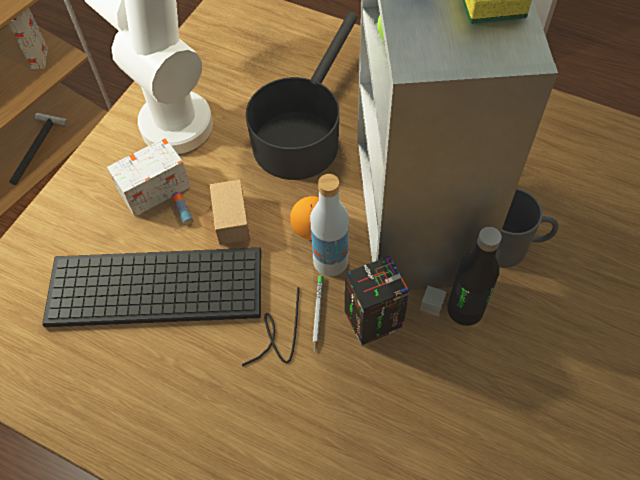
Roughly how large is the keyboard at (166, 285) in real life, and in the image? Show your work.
True span ≈ 35.7 cm
Opposite edges: (48, 291), (260, 282)
Span in the image = √((260 - 48)² + (291 - 282)²) = 212 px
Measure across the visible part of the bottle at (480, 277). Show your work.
True span ≈ 5.8 cm
Opposite edges: (458, 268), (495, 283)
Span in the image = √((495 - 458)² + (283 - 268)²) = 40 px
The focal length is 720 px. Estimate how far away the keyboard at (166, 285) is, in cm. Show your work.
Depth = focal length · true span / span in the image = 720 · 35.7 / 212 = 121.2 cm
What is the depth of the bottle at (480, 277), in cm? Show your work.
Depth = focal length · true span / span in the image = 720 · 5.8 / 40 = 104.4 cm
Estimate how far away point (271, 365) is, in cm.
114.0
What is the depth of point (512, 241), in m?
1.147
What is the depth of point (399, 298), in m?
1.059
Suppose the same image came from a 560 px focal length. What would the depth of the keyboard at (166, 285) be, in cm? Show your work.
Depth = focal length · true span / span in the image = 560 · 35.7 / 212 = 94.3 cm
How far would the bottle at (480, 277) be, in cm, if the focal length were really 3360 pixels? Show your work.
Depth = focal length · true span / span in the image = 3360 · 5.8 / 40 = 487.2 cm
